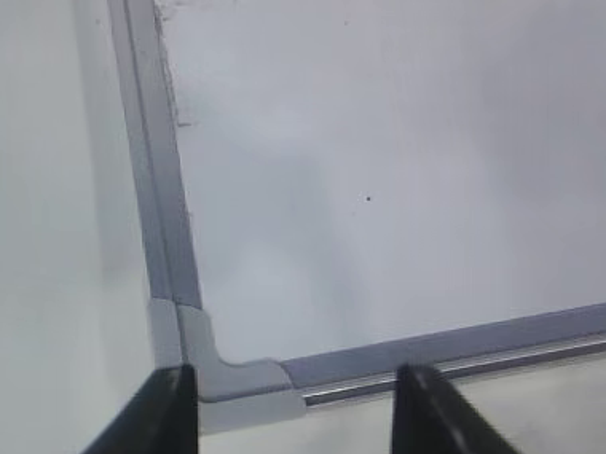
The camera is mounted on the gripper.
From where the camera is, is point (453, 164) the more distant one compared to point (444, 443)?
yep
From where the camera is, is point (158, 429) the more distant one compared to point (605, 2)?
nope
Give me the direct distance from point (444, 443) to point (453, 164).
roughly 219 millimeters
